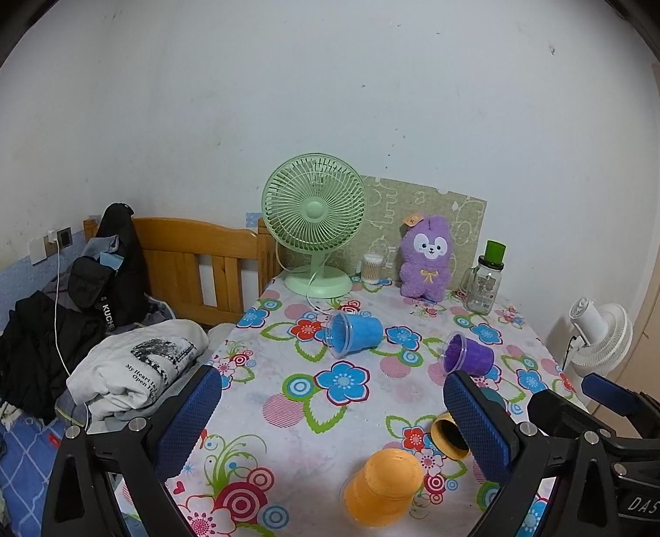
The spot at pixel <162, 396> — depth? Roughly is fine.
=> approx. 41 centimeters
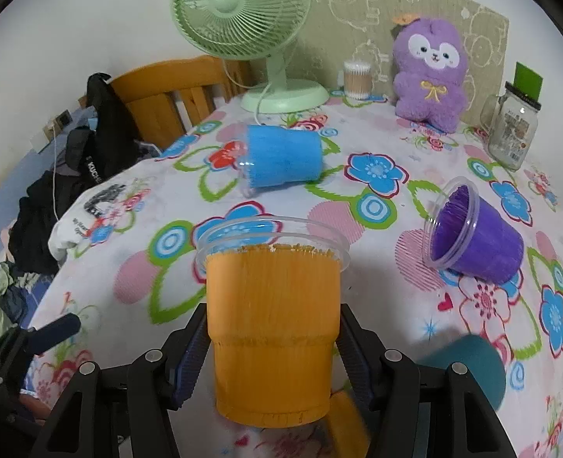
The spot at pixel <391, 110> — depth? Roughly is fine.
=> approx. 37 centimeters
